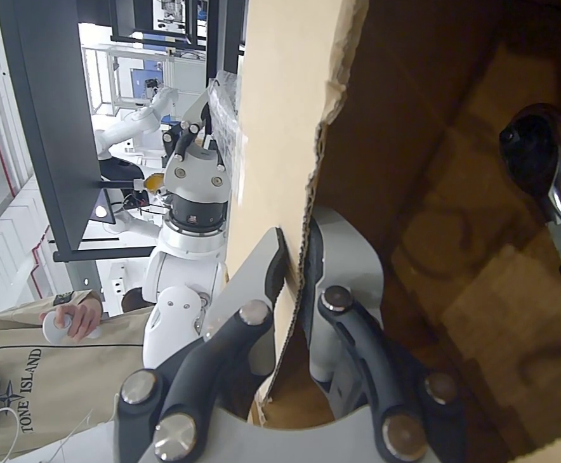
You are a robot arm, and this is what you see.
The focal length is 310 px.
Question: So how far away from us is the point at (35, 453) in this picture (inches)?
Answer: The camera is 17.7 inches from the point at (35, 453).

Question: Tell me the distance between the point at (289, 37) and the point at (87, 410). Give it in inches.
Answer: I'd say 37.6 inches.

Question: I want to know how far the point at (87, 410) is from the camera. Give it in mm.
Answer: The depth is 778 millimetres.

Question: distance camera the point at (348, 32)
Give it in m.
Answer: It's 0.067 metres away.

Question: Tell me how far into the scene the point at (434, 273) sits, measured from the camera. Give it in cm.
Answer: 24.4 centimetres, roughly.

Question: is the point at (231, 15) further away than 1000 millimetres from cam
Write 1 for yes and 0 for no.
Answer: 0

